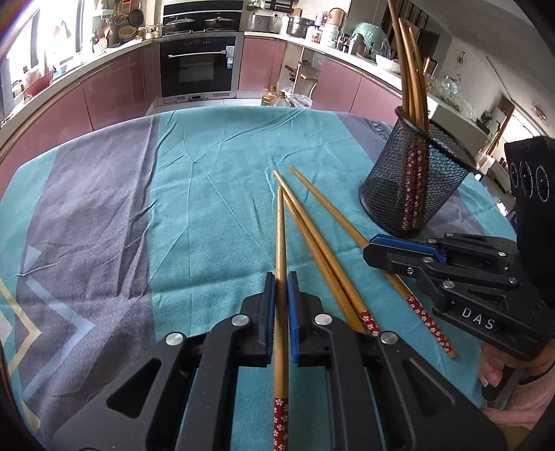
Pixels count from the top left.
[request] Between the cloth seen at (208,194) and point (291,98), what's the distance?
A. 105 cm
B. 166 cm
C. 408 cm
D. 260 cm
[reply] B. 166 cm
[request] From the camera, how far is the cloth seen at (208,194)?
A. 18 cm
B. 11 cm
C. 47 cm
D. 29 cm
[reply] A. 18 cm
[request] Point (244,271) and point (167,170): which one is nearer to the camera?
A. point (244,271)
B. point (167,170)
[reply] A. point (244,271)
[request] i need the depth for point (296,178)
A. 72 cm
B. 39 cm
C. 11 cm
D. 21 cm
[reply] D. 21 cm
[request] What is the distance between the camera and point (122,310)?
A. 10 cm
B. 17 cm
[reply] A. 10 cm
